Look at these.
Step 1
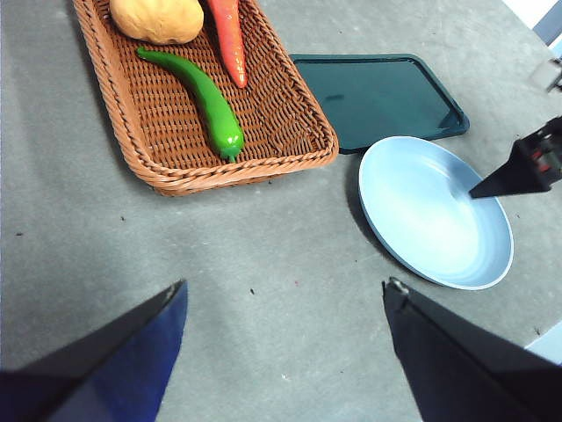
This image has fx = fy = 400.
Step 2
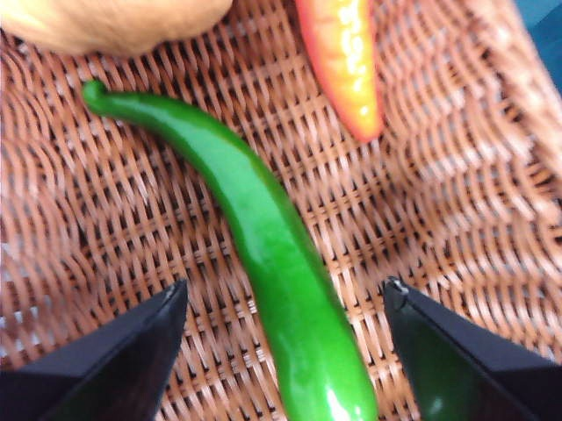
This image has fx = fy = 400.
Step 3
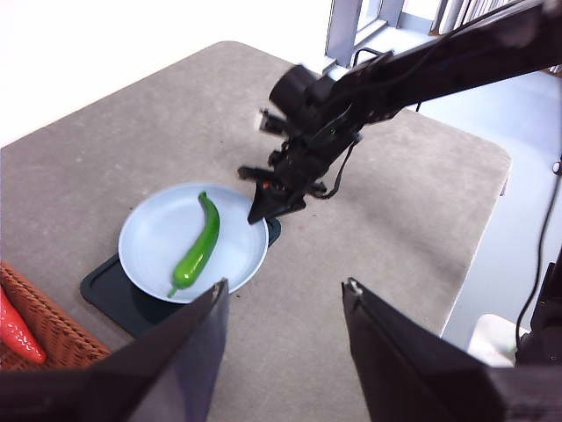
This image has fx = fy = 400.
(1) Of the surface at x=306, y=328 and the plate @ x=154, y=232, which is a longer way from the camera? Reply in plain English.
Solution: The plate @ x=154, y=232 is the farther one.
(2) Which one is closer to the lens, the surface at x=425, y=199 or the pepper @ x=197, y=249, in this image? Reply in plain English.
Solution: Should be the pepper @ x=197, y=249.
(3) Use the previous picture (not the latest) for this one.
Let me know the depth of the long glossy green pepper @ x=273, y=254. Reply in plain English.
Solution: The long glossy green pepper @ x=273, y=254 sits about 13.8 centimeters away.
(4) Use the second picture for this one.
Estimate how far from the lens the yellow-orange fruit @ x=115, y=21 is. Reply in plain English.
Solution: Maybe 14.1 centimeters.
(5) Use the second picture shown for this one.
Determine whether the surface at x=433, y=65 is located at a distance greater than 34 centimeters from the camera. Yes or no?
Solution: No
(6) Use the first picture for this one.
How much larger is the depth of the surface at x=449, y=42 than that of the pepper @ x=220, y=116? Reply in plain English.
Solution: The surface at x=449, y=42 is farther by 36.0 centimeters.
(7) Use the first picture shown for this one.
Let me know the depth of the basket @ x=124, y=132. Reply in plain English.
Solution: 30.5 centimeters or so.
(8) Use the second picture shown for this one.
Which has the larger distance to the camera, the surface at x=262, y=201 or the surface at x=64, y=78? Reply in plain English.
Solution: the surface at x=64, y=78
